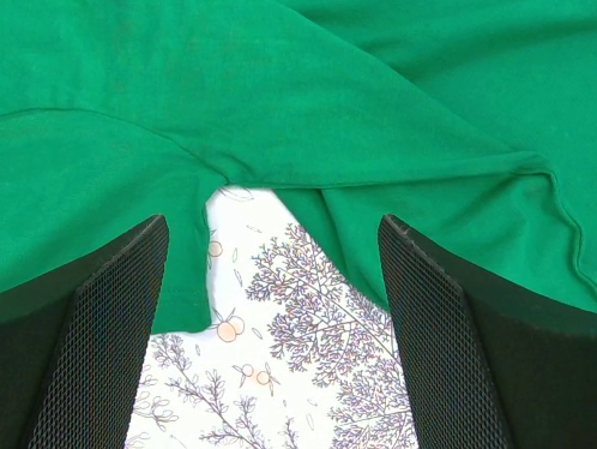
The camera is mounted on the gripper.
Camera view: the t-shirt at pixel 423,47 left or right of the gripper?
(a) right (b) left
(a) right
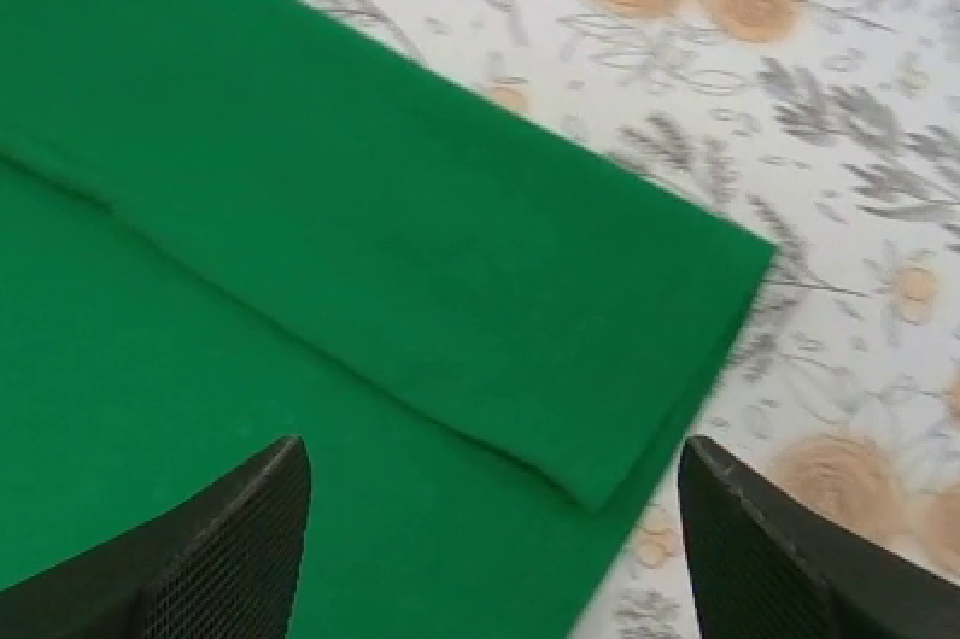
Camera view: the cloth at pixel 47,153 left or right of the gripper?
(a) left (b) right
(a) left
